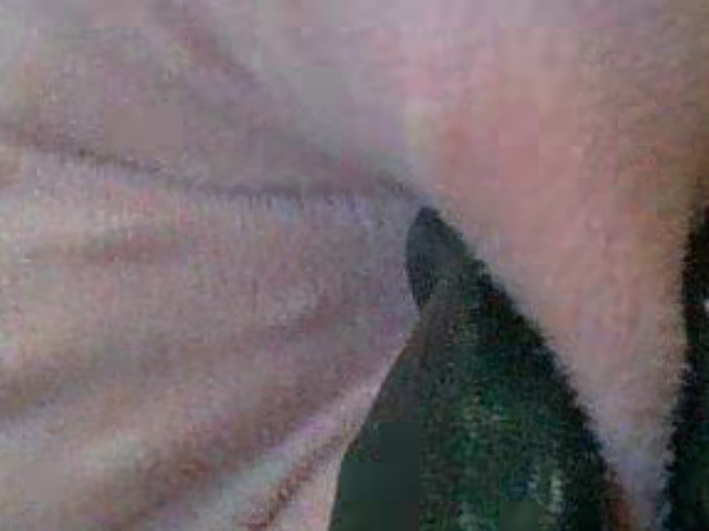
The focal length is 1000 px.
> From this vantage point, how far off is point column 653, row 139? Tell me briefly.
Estimated at 61 mm.
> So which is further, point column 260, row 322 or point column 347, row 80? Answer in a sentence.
The farther one is point column 260, row 322.
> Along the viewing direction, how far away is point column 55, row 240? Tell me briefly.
Looks like 111 mm.
